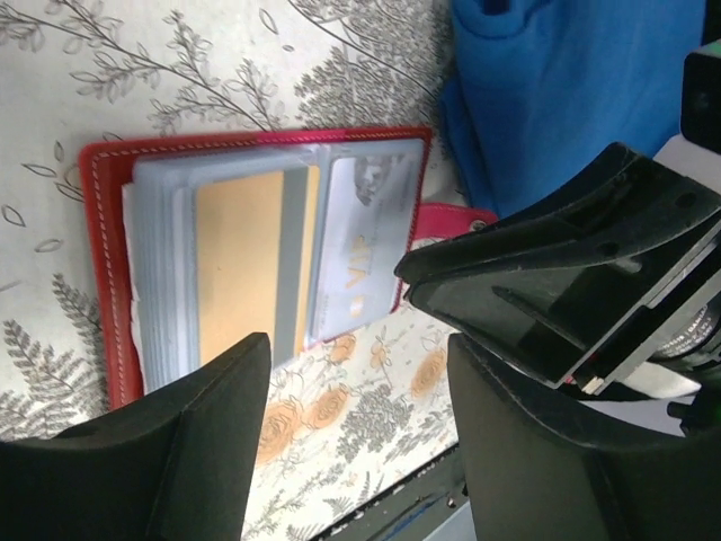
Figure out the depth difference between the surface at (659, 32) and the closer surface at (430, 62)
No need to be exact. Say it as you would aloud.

ten centimetres

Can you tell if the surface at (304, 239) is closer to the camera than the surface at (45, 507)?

no

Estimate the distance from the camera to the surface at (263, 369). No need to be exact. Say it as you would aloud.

thirteen centimetres

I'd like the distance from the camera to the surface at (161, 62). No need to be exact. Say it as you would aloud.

fourteen centimetres

